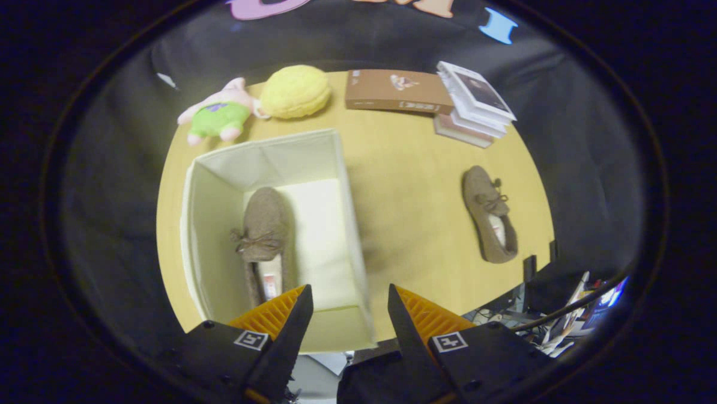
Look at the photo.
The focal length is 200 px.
what depth is the brown flat box at pixel <396, 91> at
Give it in cm. 40.6
How much distance separates the camera from the spot at <419, 115> (cm)? 45.9
Can you tell how far the round wooden table at pixel <409, 195> is from the camera (cm)? 38.8
Distance of the yellow knitted ball at pixel <295, 91> from the lens (cm)? 33.1
